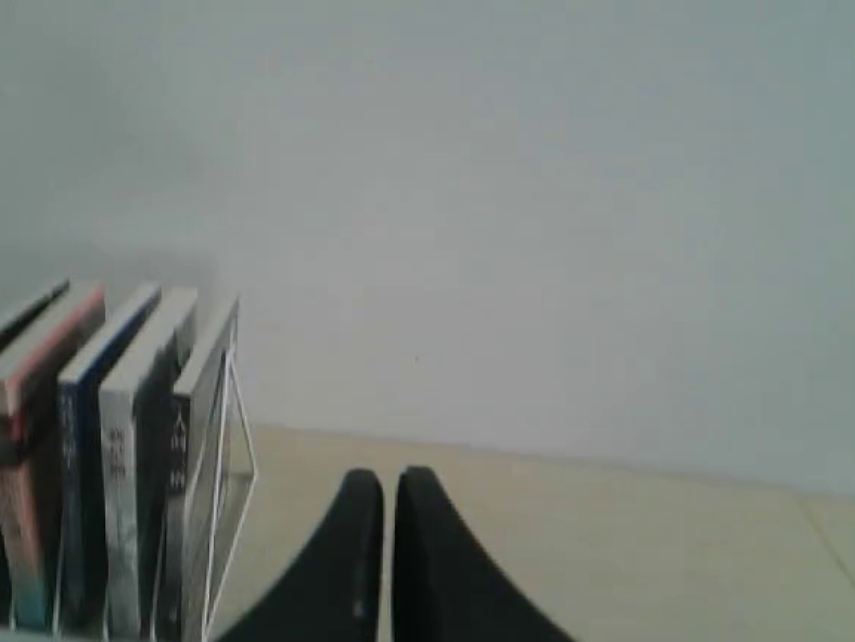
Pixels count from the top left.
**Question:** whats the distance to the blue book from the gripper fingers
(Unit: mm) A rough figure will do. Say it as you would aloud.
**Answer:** three hundred sixty-one millimetres

